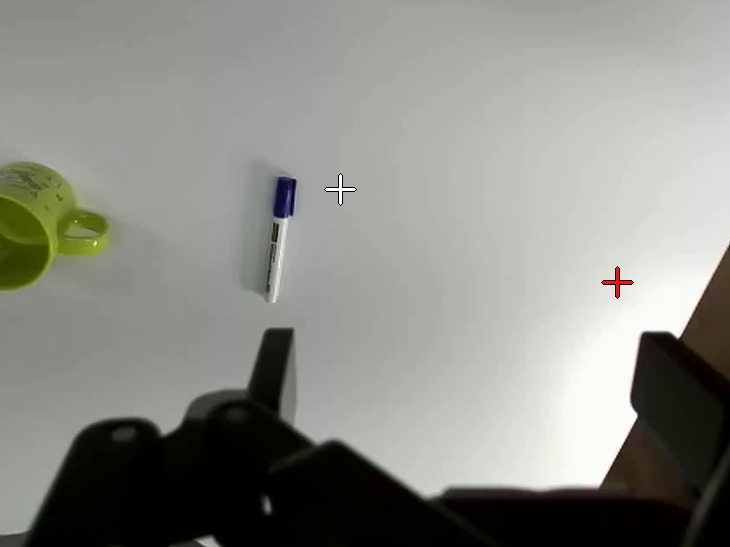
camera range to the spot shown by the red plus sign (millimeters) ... 724
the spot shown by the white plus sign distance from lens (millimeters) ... 624
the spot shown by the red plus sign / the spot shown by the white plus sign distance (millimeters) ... 339
